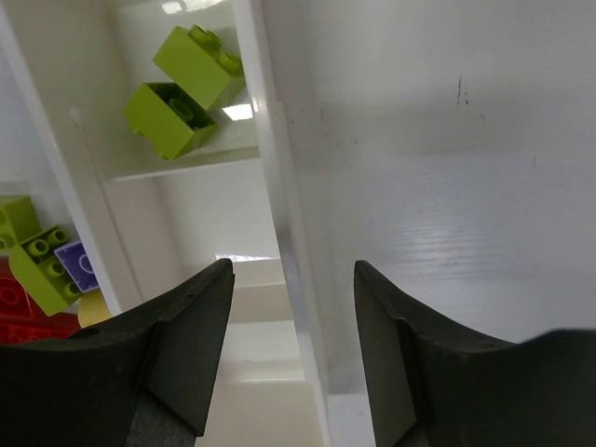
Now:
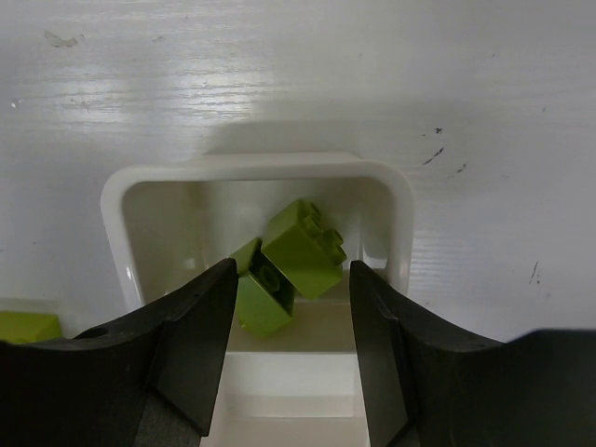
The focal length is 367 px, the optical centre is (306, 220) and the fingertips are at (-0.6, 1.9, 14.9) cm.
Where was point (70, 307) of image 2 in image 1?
[39, 185]
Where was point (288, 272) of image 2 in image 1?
[191, 89]
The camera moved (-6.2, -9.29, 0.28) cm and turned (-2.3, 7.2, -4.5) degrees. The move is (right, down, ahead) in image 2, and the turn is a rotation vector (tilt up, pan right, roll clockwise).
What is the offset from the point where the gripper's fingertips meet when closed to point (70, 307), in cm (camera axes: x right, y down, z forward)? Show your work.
Match in image 1: (39, 185)
Lens distortion: small
With the camera's turn undone = (39, 185) rotated by (2.3, -7.2, 4.5) degrees = (-36, 140)
Shift in y = 140 - 307 = -167 px
Pixels from centre = 140 - 220 = -80 px
Depth = (focal length * move down - pixels from centre * move ahead) / shift = (367 * (-9.29) - (-80) * 0.28) / (-167) = (-3409.43 - (-22.4)) / (-167) = -3387.03 / (-167) = 20.3 cm
Right of the camera: about -13.2 cm
Down from the camera: about 4.9 cm
From the fingertips = (right, down, depth) - fingertips = (-13.2, 4.9, 20.3) - (-0.6, 1.9, 14.9) = (-12.6, 3.0, 5.4) cm
Is that point where the fingertips would close? no
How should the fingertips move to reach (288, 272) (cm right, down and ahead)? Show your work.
Match in image 1: (191, 89)
Lens distortion: small
With the camera's turn undone = (191, 89) rotated by (2.3, -7.2, 4.5) degrees = (148, 54)
Shift in y = 54 - 272 = -218 px
Pixels from centre = 54 - 220 = -166 px
Depth = (focal length * move down - pixels from centre * move ahead) / shift = (367 * (-9.29) - (-166) * 0.28) / (-218) = (-3409.43 - (-46.48)) / (-218) = -3362.95 / (-218) = 15.4 cm
Right of the camera = (x - centre x) * depth / focal length = (288 - 306) * 15.4 / 367 = -0.8 cm
Down from the camera = (y - centre y) * depth / focal length = (272 - 220) * 15.4 / 367 = 2.2 cm
From the fingertips = (right, down, depth) - fingertips = (-0.8, 2.2, 15.4) - (-0.6, 1.9, 14.9) = (-0.2, 0.3, 0.5) cm
Is that point where the fingertips would close? yes
